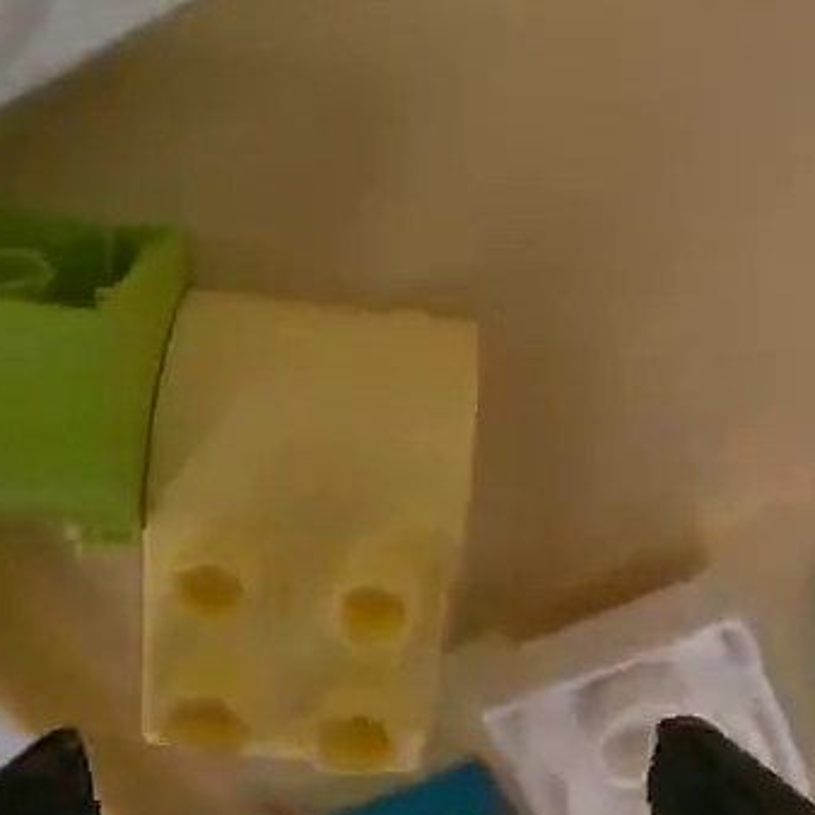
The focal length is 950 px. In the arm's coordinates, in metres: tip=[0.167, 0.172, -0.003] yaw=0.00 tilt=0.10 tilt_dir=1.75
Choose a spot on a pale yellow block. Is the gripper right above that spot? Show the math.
Pale yellow block: at (309, 536)
Spot straight below the gripper: (378, 715)
Error right in the image ≈ -0.007 m
Error up in the image ≈ 0.022 m
Image right, in the arm's axes = (cos(yaw), sin(yaw)) = (cos(0.00), sin(0.00)) = (1.000, 0.000)
Image up, in the arm's axes = (-sin(yaw), cos(yaw)) = (0.000, 1.000)
Move = error right × image right + error up × image up = -0.007 × (1.000, 0.000) + 0.022 × (0.000, 1.000) = (-0.007, 0.022) m
New position = tip + move = (0.167, 0.172) + (-0.007, 0.022) = (0.160, 0.194) m
Length of the move = √((-0.007)² + 0.022²) = 0.023 m
Lined up (within 0.02 m)? 0.023 ≥ 0.02, so no
